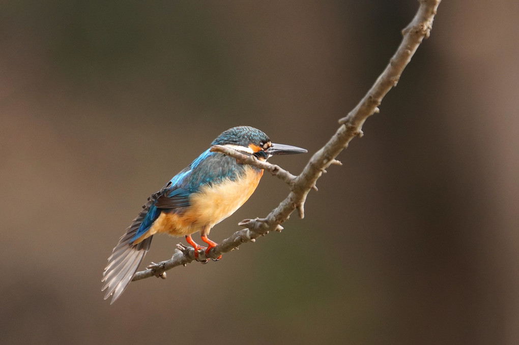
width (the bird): 6.2 cm.
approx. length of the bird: 15.0 cm.
